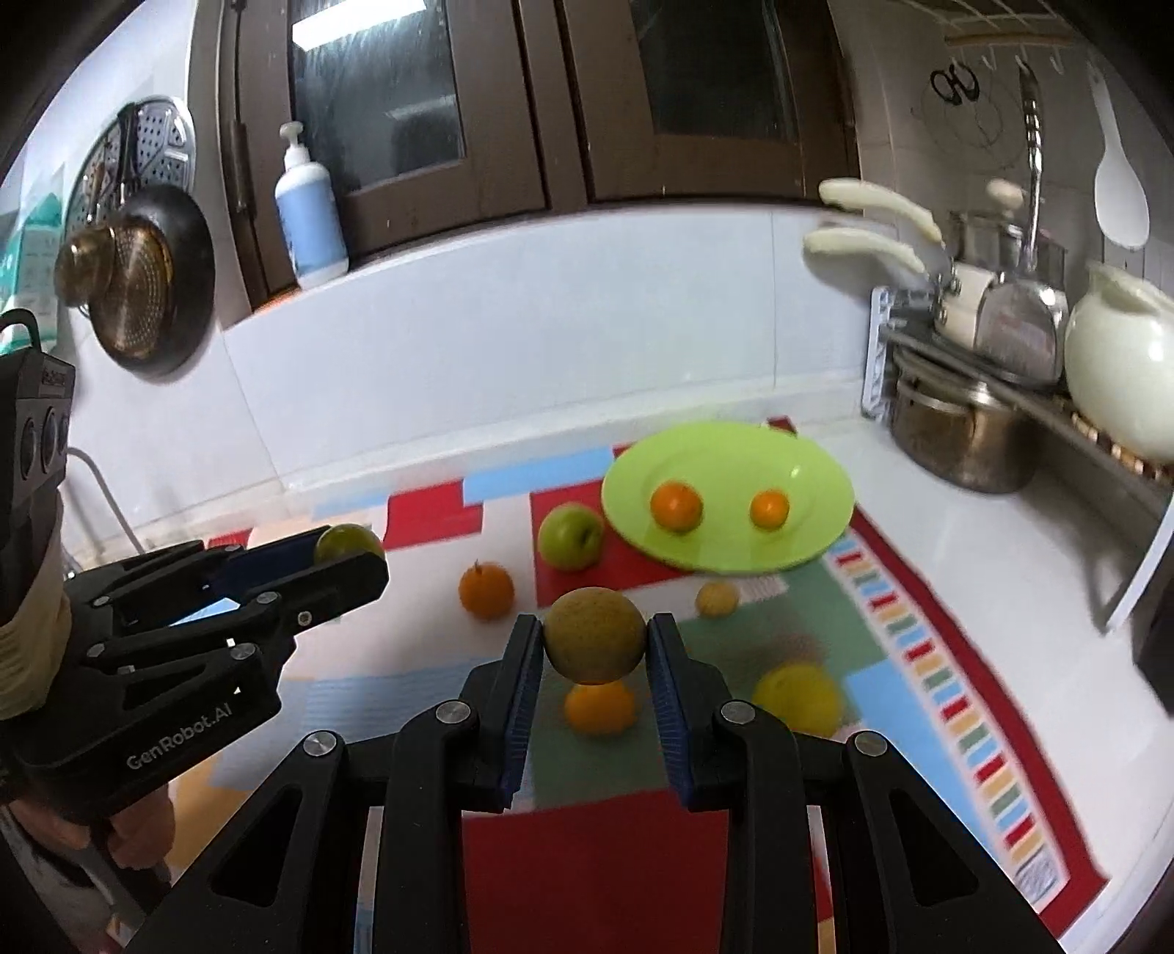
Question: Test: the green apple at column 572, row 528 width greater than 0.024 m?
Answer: Yep

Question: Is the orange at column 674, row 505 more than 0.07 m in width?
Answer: Nope

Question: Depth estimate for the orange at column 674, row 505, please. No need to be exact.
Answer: 0.34 m

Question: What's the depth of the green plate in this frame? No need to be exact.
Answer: 0.43 m

